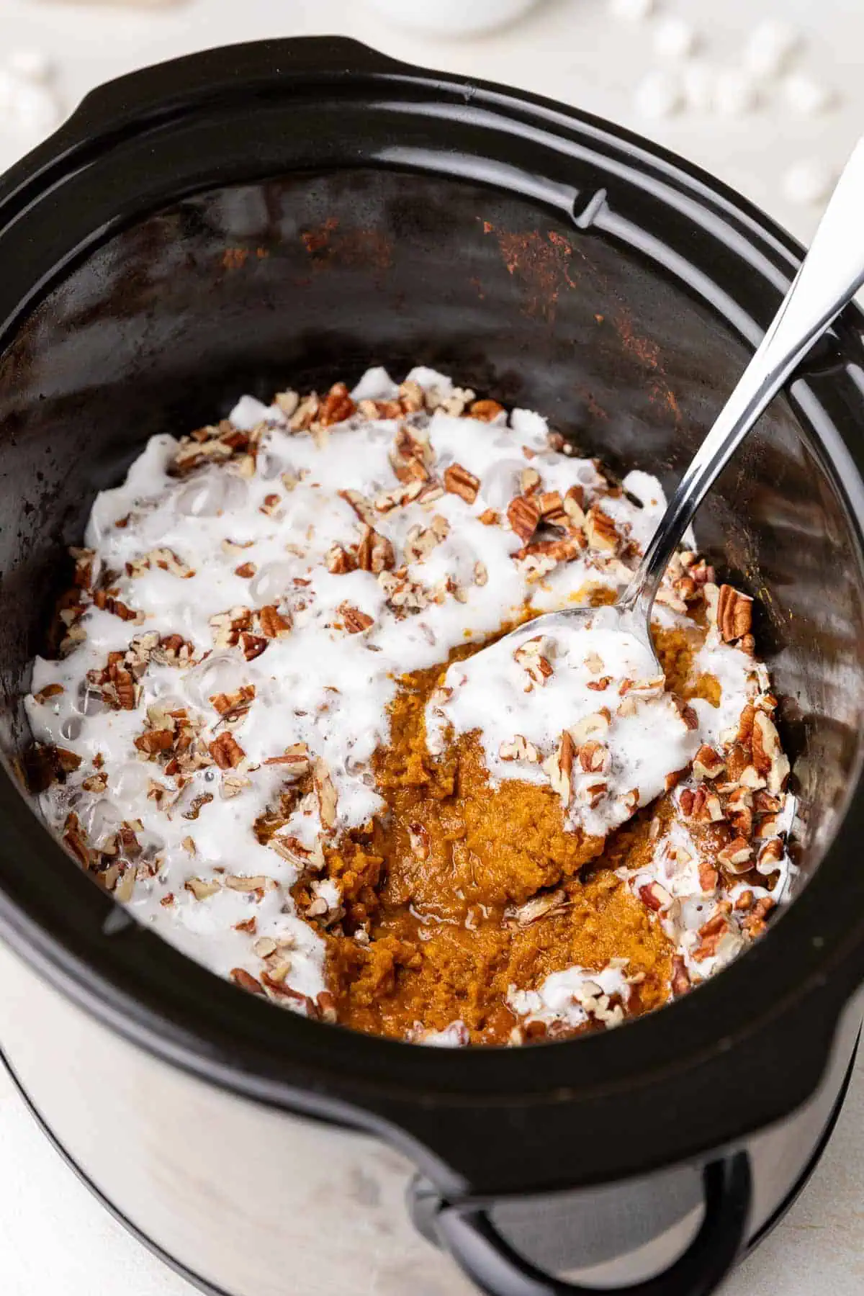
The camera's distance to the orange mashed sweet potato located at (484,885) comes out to 64.9 centimetres.
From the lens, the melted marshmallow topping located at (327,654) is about 67.7 centimetres away.
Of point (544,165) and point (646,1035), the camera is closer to point (646,1035).
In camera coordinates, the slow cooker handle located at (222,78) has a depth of 66.0 centimetres.
